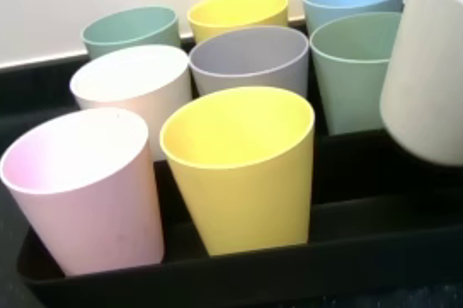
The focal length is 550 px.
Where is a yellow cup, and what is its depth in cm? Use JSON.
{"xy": [235, 138], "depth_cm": 31.9}
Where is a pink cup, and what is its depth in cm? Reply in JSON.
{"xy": [62, 150], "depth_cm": 31.6}
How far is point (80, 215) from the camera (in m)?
0.27
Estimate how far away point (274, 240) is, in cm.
28.2
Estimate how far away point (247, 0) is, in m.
0.45
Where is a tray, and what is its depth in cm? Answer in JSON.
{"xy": [402, 242], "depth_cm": 26.0}
